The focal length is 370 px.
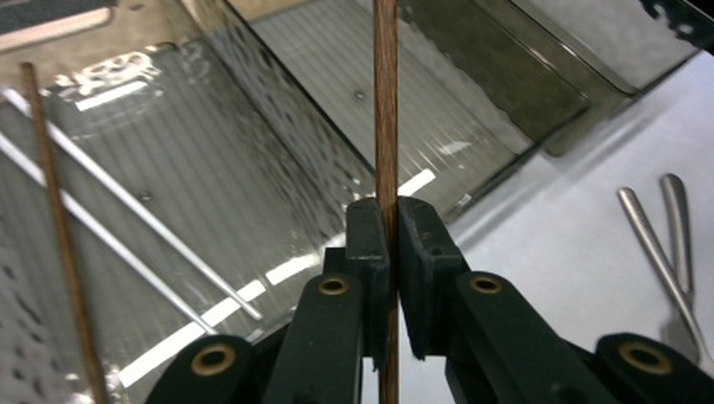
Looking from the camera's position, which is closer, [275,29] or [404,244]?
[404,244]

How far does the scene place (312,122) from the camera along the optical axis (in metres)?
0.213

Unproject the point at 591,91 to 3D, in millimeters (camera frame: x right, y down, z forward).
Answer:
(161, -76, 249)

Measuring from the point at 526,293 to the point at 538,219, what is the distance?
6.1cm

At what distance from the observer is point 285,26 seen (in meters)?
0.330

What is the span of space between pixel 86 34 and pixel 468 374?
328mm

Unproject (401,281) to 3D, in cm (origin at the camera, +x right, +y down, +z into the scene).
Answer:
(1.1, 1.9, 8.9)

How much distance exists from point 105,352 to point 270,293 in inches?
3.64

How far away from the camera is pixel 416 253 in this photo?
0.077 m

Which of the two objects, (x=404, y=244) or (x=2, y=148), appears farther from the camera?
(x=2, y=148)

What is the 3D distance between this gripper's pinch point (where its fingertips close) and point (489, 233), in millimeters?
177

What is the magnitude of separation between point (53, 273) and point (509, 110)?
0.336 metres

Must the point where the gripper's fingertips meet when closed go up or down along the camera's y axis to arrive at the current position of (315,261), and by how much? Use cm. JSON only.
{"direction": "down", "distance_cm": 3.1}

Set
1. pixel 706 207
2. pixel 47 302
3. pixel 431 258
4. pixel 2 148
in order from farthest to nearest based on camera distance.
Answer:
pixel 706 207 → pixel 2 148 → pixel 47 302 → pixel 431 258

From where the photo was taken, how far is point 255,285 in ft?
0.741

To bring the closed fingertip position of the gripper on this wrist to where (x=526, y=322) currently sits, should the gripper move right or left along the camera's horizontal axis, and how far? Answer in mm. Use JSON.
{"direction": "right", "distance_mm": 17}

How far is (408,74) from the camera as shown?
324 millimetres

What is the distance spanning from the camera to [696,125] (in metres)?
0.349

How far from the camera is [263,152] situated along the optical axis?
0.868ft

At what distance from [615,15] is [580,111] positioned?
202mm

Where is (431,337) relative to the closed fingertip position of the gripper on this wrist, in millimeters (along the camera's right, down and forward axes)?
(6, 21, -37)

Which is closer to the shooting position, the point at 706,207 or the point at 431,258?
the point at 431,258

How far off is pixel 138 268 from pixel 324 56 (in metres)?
0.222

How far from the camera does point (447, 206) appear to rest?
270 mm

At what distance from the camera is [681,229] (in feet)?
0.941

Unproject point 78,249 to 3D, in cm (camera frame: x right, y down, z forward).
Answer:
(-16.9, 2.9, 22.0)

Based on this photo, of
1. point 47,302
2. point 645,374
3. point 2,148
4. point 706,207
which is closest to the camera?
point 645,374
